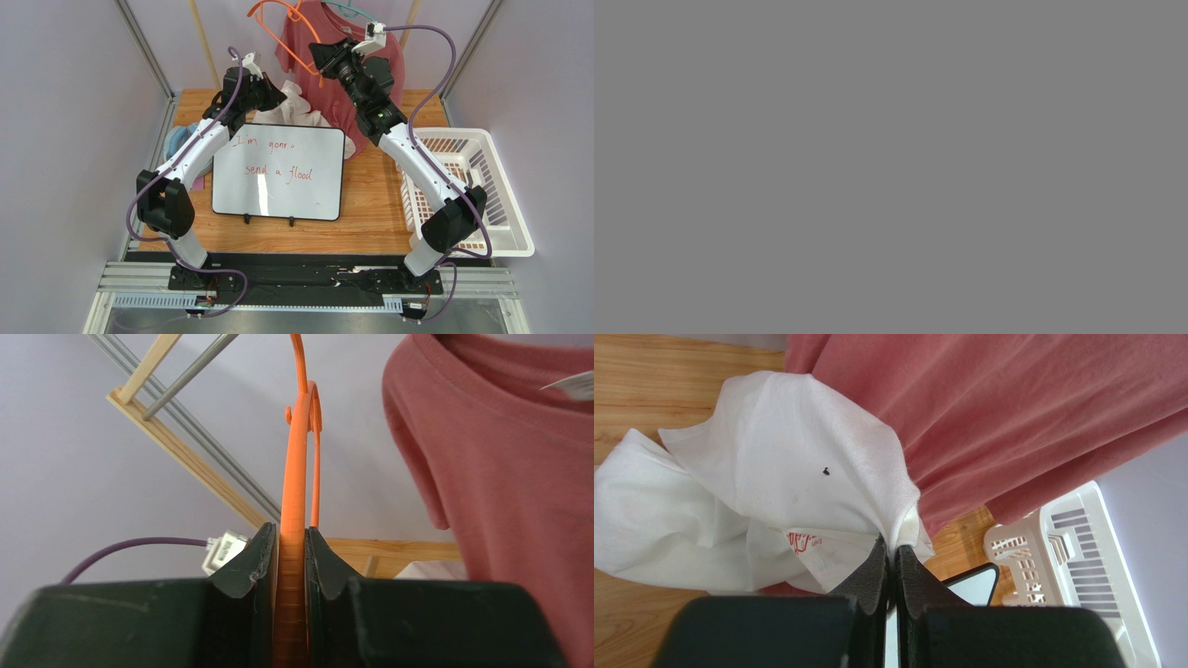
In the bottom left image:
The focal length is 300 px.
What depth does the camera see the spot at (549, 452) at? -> 20.2cm
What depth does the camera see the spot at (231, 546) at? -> 29.4cm
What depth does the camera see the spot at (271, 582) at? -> 9.4cm
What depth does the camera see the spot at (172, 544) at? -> 71.3cm
